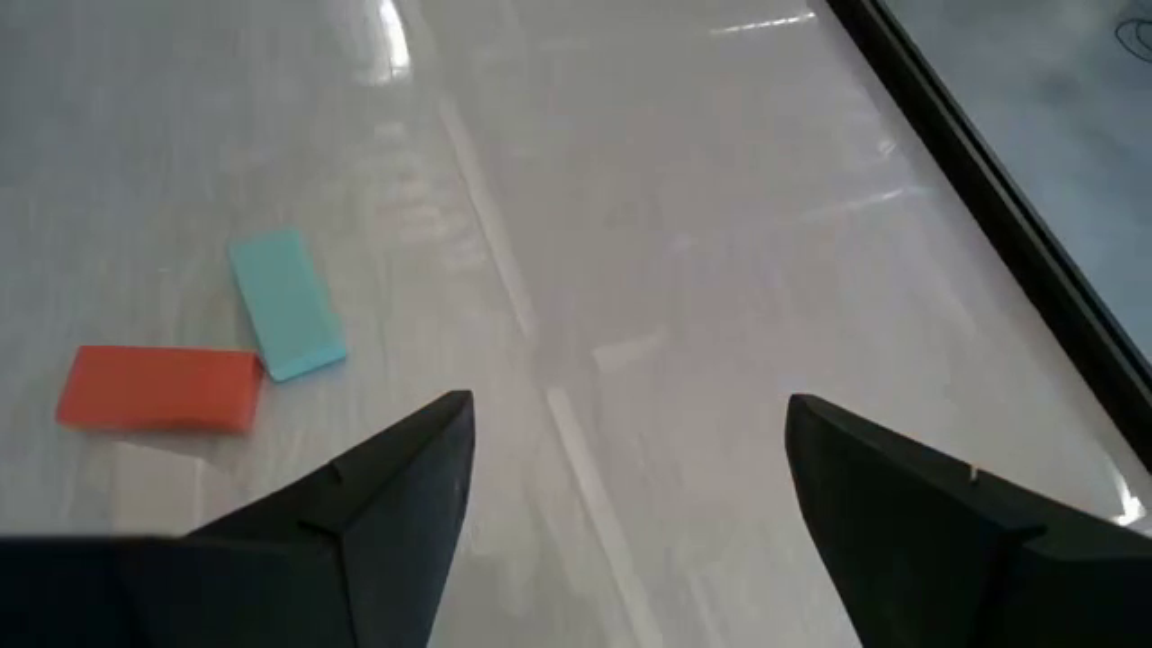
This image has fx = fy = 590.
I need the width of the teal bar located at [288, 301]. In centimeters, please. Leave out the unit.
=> 3.2
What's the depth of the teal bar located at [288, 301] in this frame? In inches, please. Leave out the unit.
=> 9.4
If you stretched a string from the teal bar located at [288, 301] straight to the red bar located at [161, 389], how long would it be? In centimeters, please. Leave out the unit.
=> 5.5
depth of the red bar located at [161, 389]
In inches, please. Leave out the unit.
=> 8.6
